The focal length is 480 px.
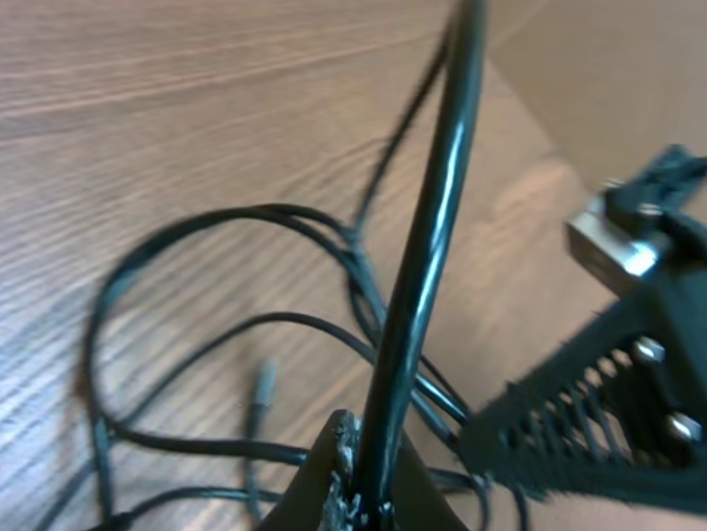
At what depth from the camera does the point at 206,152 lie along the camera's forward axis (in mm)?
317

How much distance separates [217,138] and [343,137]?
117 millimetres

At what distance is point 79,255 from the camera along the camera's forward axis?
24.5 cm

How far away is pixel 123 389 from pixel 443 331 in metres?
0.231

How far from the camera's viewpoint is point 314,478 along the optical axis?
66mm

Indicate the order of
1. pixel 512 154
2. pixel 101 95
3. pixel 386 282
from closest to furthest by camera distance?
pixel 101 95 < pixel 386 282 < pixel 512 154

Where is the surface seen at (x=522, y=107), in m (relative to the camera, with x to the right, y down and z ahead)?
(0.235, -0.219, 0.658)

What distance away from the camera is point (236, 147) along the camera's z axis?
334 mm

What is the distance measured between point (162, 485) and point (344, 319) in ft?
0.478

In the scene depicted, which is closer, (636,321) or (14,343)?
(636,321)

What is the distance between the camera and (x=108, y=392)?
0.227 meters

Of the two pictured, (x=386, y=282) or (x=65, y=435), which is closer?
(x=65, y=435)

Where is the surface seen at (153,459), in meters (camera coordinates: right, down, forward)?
(-0.092, 0.090, 0.225)

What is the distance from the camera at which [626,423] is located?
13.3cm

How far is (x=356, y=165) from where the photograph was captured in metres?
0.400

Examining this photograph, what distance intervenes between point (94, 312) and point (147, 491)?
3.46 inches

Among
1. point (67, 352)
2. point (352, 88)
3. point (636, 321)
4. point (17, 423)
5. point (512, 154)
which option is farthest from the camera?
point (512, 154)

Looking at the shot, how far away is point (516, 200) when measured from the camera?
1.759 ft

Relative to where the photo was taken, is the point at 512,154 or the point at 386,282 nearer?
the point at 386,282

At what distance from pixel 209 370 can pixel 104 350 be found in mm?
52

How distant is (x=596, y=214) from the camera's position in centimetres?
20.3

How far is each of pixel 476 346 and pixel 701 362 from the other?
27.0 centimetres

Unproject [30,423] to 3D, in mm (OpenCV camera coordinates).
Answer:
(-135, 66, 205)
